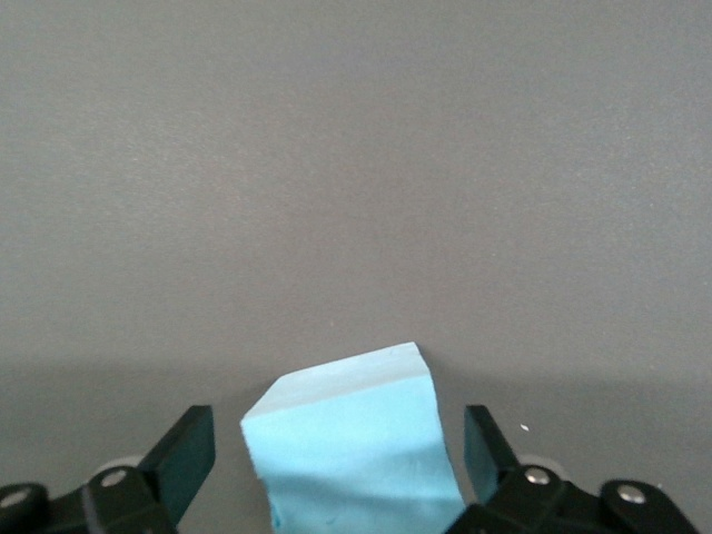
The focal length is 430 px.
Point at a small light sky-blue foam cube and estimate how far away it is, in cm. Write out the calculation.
Pixel: (345, 439)
Opposite edges: (261, 479), (441, 433)
Size in the image = sqrt((441 - 261)^2 + (479 - 433)^2) = 186 px
True size ≈ 6.3 cm
Depth = focal length * true size / size in the image = 430 * 6.3 / 186 = 14.6 cm
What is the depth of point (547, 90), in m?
0.20
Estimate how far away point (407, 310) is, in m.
0.20
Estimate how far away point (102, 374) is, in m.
0.20
